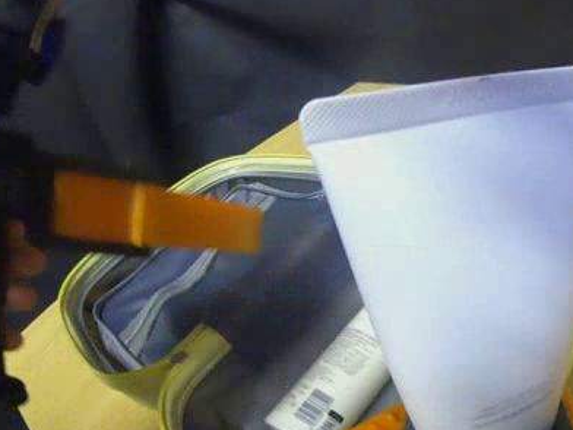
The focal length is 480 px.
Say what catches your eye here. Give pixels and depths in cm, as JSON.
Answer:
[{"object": "smooth white tube", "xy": [475, 277], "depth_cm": 7.1}]

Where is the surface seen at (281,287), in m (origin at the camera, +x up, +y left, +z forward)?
(-0.056, 0.005, 0.328)

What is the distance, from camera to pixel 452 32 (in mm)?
538

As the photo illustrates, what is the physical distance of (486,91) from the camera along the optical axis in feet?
0.191

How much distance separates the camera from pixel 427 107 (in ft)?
0.199

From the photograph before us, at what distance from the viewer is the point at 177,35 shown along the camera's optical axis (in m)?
0.884

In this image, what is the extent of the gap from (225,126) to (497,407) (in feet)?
2.933

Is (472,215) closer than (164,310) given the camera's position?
Yes

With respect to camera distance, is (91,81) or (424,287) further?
(91,81)

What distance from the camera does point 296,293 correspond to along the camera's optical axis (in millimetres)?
337

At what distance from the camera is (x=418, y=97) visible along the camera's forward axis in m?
0.061

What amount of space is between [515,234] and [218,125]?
0.917 meters

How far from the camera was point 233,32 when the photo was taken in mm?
813

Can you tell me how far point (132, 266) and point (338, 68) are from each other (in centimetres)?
48.2

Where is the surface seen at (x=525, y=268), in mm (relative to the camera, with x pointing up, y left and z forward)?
(-10, -39, 69)

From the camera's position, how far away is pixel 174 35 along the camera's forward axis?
0.884 m

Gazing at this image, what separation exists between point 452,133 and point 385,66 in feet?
2.158
